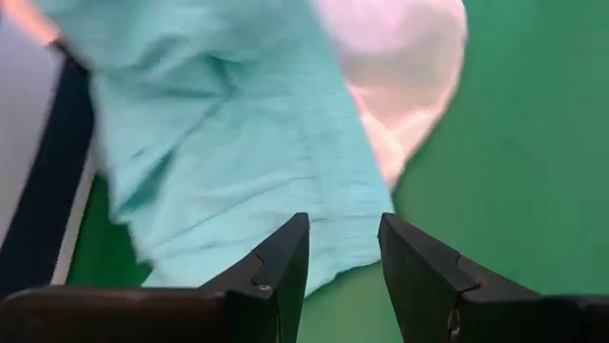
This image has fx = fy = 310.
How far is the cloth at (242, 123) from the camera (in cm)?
27.3
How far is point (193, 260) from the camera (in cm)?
23.4
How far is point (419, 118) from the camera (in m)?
0.249
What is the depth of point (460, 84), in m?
0.249
